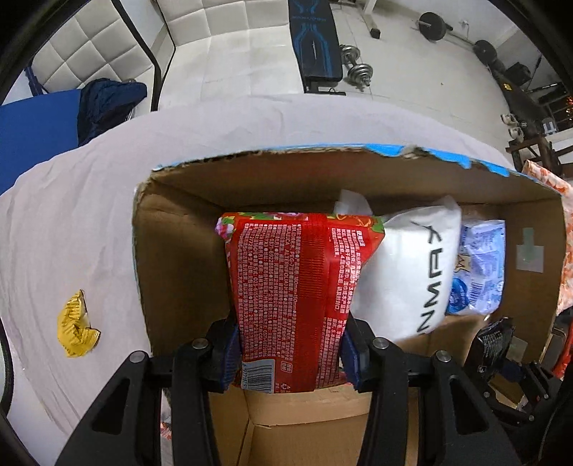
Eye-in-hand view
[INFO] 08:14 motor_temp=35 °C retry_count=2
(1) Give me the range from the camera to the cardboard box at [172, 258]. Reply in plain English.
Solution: Roughly 9 cm from the viewpoint.
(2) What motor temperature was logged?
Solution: 35 °C
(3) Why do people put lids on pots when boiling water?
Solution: A lid traps heat and steam, so the water boils faster.
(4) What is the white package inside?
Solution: The white package is inside the cardboard box.
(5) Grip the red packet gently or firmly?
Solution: Gently
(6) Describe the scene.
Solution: A black two-fingered gripper holds a shiny red printed packet over an open cardboard box containing a few other packages. The box sits on a pale surface with a small yellow wrapped item to its left. Dumbbells and other gym-like equipment are visible on the floor behind.
